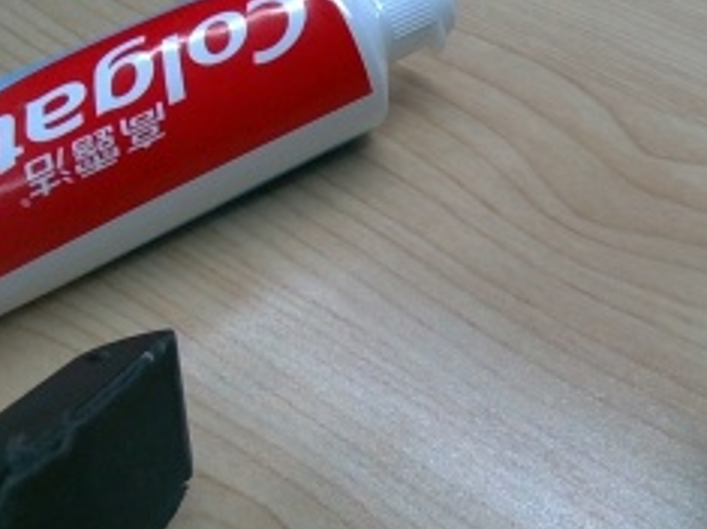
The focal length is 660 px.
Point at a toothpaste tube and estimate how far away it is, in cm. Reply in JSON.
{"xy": [16, 184], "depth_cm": 11.0}
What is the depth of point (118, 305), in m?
0.131
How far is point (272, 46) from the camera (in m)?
0.120
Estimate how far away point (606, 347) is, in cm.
12.4
